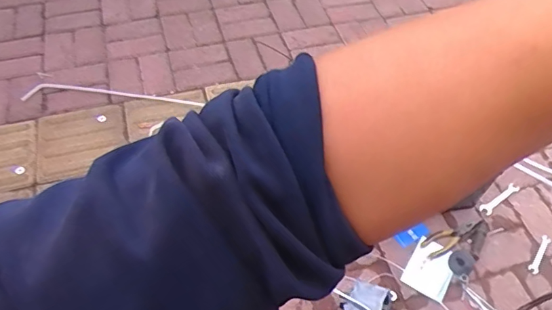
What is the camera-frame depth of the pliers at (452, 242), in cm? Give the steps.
Opposite edges: (427, 255), (474, 228)
Physical size across the line of sight ≈ 13.7 cm
Apparent size = √((474 − 427)² + (255 − 228)²) = 54 px
Focal length ≈ 460 px
Distance from the camera = focal length × physical size / apparent size = 460 × 13.7 / 54 = 116.7 cm
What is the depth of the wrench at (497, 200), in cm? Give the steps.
Opposite edges: (481, 214), (515, 186)
Physical size across the line of sight ≈ 11.8 cm
Apparent size = √((515 − 481)² + (214 − 186)²) = 44 px
Distance from the camera = focal length × physical size / apparent size = 460 × 11.8 / 44 = 123.4 cm
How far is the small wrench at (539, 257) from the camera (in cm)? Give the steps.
Opposite edges: (548, 237), (531, 273)
Physical size across the line of sight ≈ 9.8 cm
Apparent size = √((548 − 531)² + (273 − 237)²) = 40 px
Distance from the camera = focal length × physical size / apparent size = 460 × 9.8 / 40 = 112.7 cm
